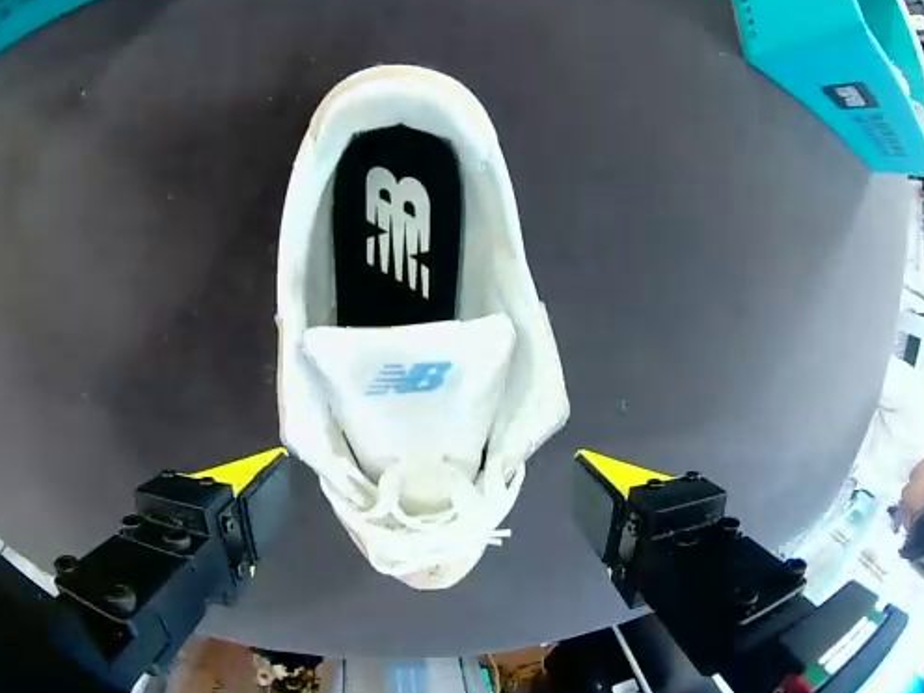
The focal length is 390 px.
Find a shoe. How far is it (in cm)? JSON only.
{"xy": [420, 373], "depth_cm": 12.6}
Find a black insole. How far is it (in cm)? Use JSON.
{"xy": [395, 200], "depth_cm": 16.6}
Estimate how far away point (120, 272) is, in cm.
19.6
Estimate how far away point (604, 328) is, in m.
0.241
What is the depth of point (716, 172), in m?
0.223
